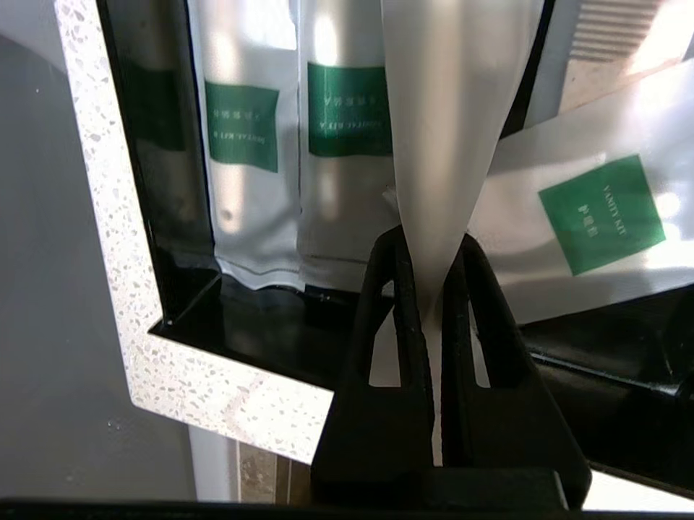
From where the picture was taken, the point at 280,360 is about 0.177 metres away.
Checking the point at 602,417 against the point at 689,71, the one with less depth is the point at 689,71.
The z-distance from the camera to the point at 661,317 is 0.158 metres.
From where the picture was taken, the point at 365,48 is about 0.134 metres away.
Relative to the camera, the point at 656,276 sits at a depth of 0.137 metres.
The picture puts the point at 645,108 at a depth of 0.118 metres.
